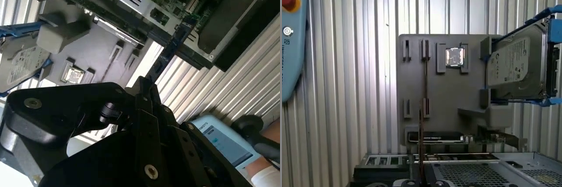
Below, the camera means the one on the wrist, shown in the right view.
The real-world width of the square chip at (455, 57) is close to 3.3 cm.
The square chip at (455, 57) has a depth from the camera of 36.4 cm.
